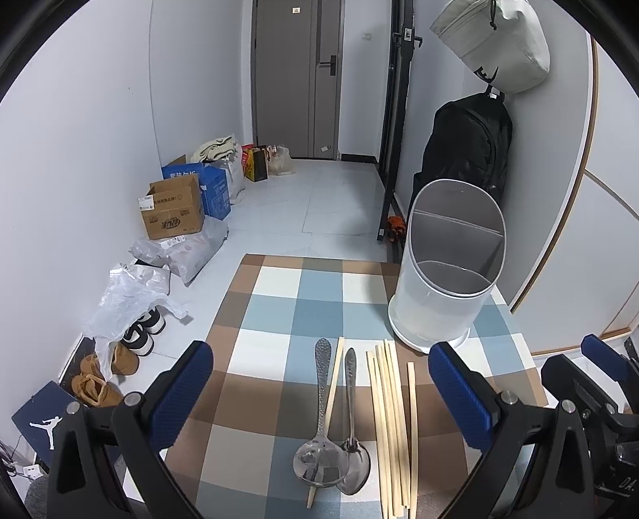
Comparing how far the black backpack near x=467, y=146 and the small table near x=278, y=409 are from the camera, the farther is the black backpack.
Seen from the camera, the single chopstick near x=329, y=398 lies at a depth of 225 millimeters.
The white utensil holder near x=447, y=281 sits 226 millimeters from the camera.
The surface at x=201, y=280 has a depth from the camera of 952 millimeters.
From the lens, the surface at x=315, y=329 is about 298 millimeters away.
The surface at x=226, y=439 sits 180 millimeters from the camera.
